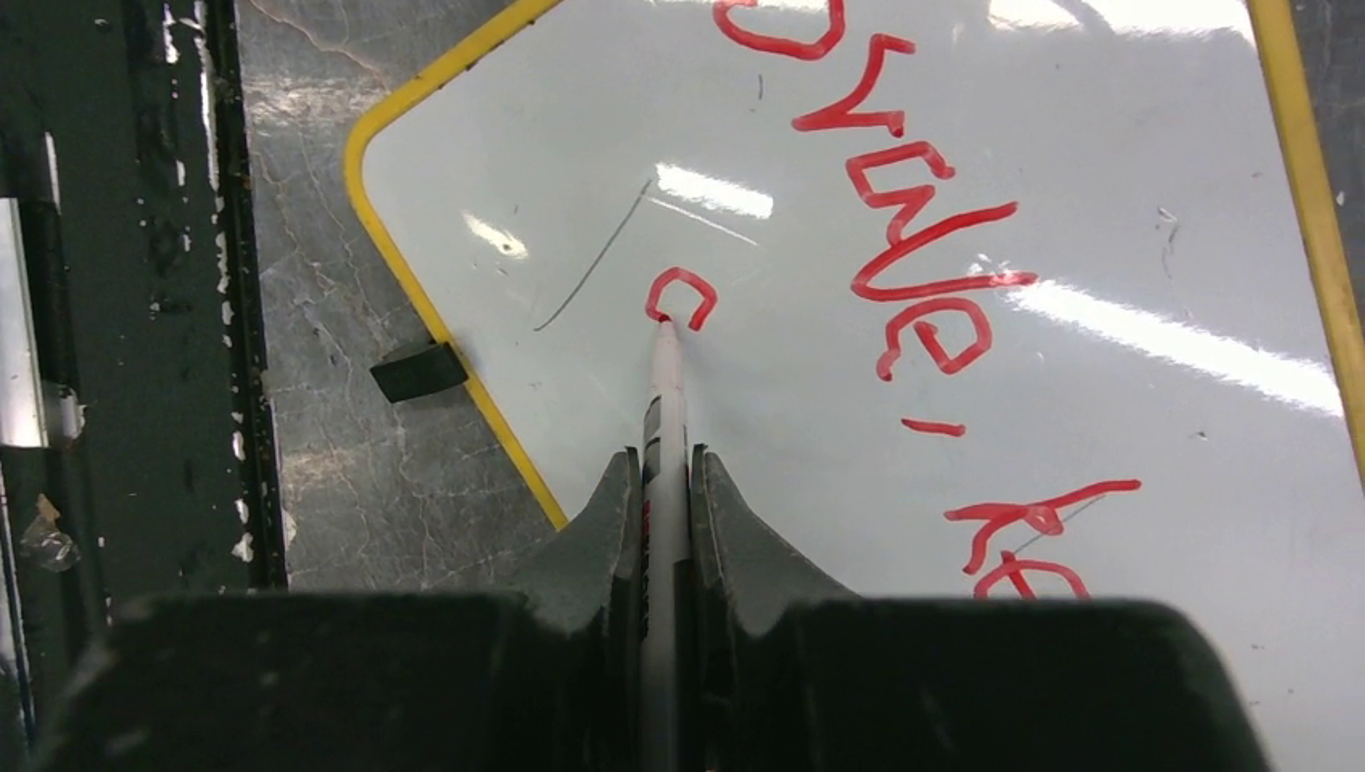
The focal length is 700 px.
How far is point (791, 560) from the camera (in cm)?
8.9
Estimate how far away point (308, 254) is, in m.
0.218
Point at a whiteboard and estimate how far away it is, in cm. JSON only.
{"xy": [1092, 430], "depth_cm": 16.9}
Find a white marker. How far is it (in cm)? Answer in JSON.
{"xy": [665, 531], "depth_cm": 11.7}
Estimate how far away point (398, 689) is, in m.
0.033
